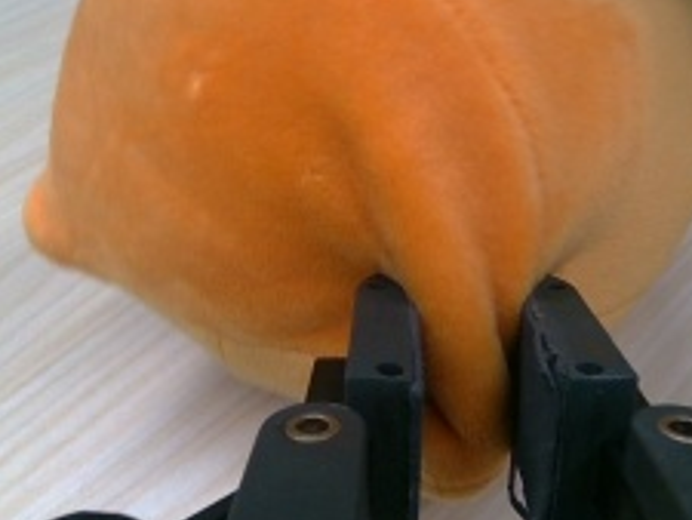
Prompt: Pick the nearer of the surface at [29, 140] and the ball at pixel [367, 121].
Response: The ball at pixel [367, 121].

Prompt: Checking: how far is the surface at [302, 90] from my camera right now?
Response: 0.109 metres.

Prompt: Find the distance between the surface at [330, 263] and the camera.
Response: 0.102 metres.

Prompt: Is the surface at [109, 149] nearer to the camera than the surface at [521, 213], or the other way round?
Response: The surface at [521, 213].

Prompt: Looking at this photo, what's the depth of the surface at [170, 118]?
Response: 0.120 metres.

